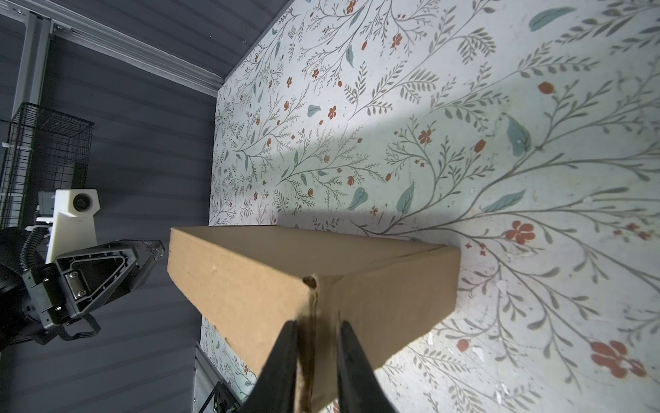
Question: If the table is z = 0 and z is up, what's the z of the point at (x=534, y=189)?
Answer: 0.0 inches

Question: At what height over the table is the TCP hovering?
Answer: 6.1 inches

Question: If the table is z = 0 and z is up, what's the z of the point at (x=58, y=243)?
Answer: 10.3 inches

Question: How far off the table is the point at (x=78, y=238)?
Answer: 9.7 inches

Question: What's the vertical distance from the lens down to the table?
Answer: 8.7 inches

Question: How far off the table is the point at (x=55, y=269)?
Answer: 10.2 inches

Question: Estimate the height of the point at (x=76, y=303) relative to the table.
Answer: 9.4 inches

